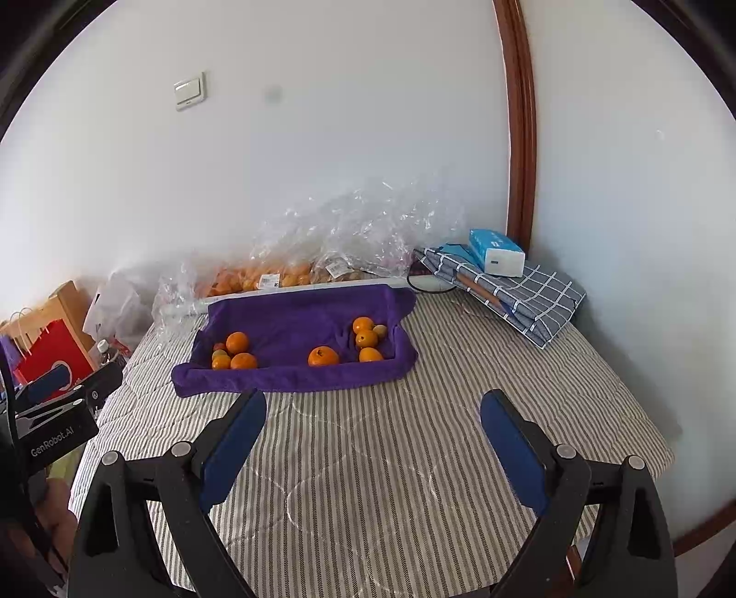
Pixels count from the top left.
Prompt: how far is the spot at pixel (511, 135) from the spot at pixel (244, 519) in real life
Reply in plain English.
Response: About 90.7 cm, straight-line.

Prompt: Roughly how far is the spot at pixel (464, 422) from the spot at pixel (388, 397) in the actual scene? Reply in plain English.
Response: Close to 10.4 cm.

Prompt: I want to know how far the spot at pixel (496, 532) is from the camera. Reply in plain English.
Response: Depth: 19.4 cm.

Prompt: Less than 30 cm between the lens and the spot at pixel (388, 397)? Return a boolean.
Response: false

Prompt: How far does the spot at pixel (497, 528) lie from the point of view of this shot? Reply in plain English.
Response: Somewhere near 19.8 cm.

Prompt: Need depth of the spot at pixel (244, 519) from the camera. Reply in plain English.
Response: Roughly 21.6 cm.

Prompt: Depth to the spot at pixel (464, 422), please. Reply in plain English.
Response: Close to 31.3 cm.

